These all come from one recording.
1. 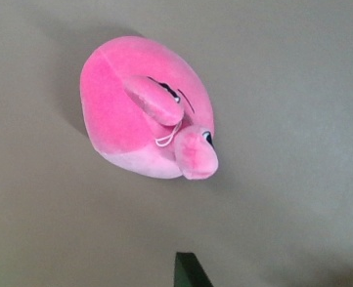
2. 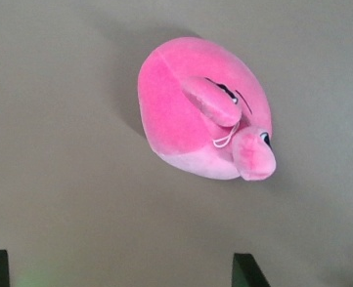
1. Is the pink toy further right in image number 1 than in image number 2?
no
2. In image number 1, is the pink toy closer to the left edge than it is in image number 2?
yes
